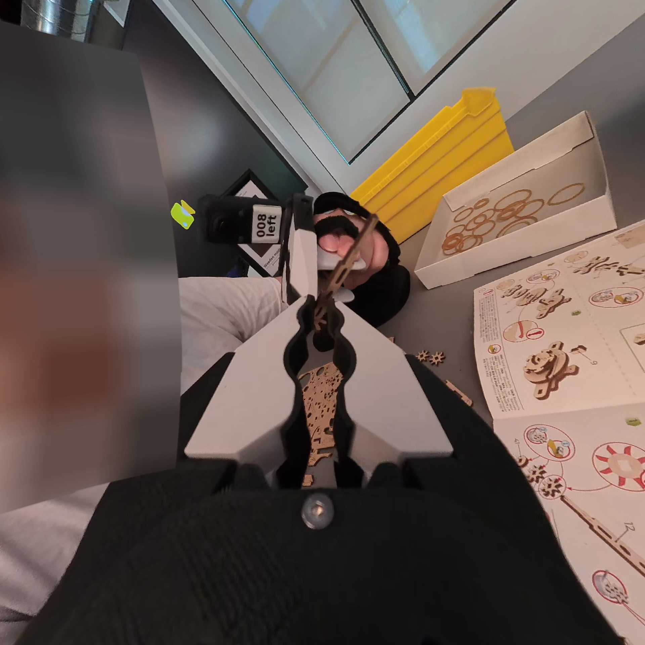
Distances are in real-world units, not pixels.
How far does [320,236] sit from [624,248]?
0.222 metres

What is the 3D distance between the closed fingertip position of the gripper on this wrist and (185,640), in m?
0.130

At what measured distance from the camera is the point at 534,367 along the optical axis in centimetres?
17.7

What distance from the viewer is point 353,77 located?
88.08 inches

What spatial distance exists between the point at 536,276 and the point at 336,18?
9.526ft

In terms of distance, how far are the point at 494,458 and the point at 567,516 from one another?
0.124m

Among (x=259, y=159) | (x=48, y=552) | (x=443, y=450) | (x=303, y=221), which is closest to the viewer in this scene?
(x=443, y=450)

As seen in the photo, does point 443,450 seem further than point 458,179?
No

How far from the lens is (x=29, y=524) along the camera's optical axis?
22.5cm

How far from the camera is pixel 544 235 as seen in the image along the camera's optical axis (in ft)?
0.788

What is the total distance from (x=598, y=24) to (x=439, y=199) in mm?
2678

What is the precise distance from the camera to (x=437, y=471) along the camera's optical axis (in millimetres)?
60

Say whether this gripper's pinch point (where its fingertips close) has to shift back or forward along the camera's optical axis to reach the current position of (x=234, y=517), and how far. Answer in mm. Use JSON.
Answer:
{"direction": "back", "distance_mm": 104}

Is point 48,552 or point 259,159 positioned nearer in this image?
point 48,552

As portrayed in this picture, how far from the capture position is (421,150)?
55.9cm

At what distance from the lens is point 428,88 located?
2.120m

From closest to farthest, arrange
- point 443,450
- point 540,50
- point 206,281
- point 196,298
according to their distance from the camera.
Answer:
1. point 443,450
2. point 196,298
3. point 206,281
4. point 540,50

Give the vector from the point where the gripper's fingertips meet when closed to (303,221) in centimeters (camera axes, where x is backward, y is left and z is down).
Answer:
(-4.8, 1.2, -6.1)

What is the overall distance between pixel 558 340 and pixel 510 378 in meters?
0.038

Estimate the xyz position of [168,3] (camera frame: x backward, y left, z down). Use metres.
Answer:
(-1.957, 1.114, -2.307)

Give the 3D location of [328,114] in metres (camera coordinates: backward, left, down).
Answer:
(-2.433, -0.053, -1.868)

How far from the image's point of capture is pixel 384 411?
0.241ft

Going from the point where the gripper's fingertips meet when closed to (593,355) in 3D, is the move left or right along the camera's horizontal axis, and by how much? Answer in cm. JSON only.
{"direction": "right", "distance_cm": 16.0}

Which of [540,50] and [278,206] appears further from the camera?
[540,50]

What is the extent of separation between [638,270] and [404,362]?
0.654 ft

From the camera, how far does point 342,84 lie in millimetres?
2282

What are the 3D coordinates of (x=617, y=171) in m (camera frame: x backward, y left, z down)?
(-0.253, -0.276, -0.141)
